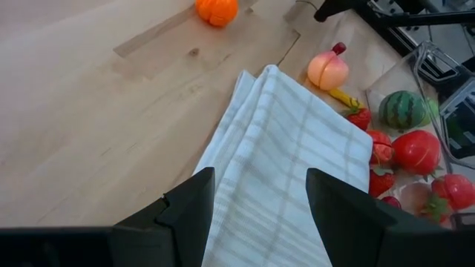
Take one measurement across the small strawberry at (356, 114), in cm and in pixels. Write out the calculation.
Actual size ≈ 3.2 cm
Endpoints: (349, 109), (369, 122)
Size in pixels = √((369 − 349)² + (122 − 109)²) = 24 px
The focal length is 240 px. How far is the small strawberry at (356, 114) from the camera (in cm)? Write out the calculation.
Distance from the camera = focal length × actual size / size in pixels = 240 × 3.2 / 24 = 32.0 cm
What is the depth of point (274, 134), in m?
0.22
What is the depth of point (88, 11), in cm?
22.5
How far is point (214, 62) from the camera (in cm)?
27.4
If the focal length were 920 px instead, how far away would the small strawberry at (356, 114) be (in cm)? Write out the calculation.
Distance from the camera = focal length × actual size / size in pixels = 920 × 3.2 / 24 = 122.7 cm
